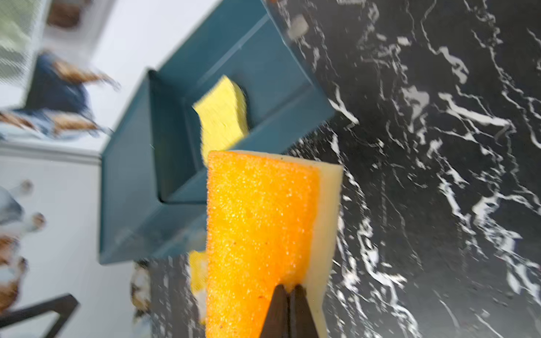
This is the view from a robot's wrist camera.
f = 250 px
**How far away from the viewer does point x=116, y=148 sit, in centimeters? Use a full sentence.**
Point x=116, y=148 appears at a camera distance of 40 centimeters.

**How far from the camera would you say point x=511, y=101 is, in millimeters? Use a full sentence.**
Point x=511, y=101 has a depth from the camera of 231 millimeters.

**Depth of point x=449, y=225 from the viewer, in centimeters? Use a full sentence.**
Measured from the camera, point x=449, y=225 is 26 centimeters away.

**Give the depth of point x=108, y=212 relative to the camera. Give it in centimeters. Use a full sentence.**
Point x=108, y=212 lies at roughly 39 centimeters from the camera.

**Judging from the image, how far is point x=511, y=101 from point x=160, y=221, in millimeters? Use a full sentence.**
The vector from point x=511, y=101 to point x=160, y=221 has a length of 409 millimeters.

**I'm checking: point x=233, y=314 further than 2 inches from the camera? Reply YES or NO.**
YES.

